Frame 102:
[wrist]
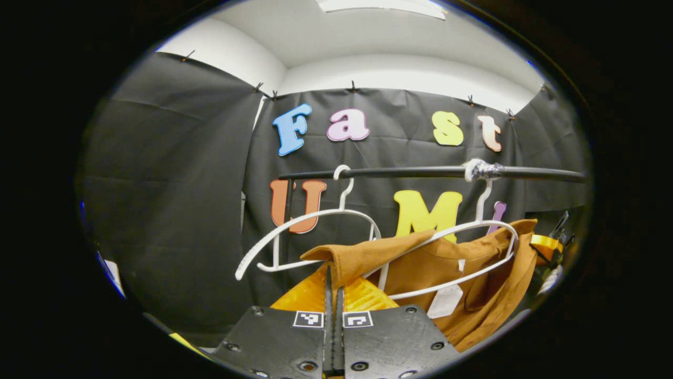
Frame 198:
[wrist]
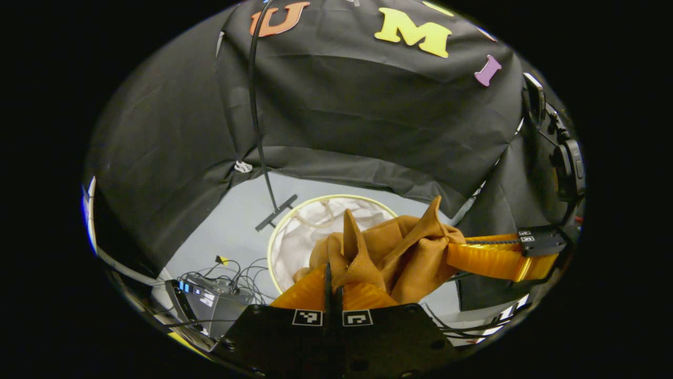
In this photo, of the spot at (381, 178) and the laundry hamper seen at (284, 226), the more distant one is the spot at (381, 178).
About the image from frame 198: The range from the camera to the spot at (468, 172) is 86cm.
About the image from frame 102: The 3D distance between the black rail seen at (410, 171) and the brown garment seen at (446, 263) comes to 14cm.
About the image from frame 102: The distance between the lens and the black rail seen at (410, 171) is 21cm.
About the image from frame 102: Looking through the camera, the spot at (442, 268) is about 15cm away.
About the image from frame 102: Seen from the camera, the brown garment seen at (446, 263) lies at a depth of 15cm.
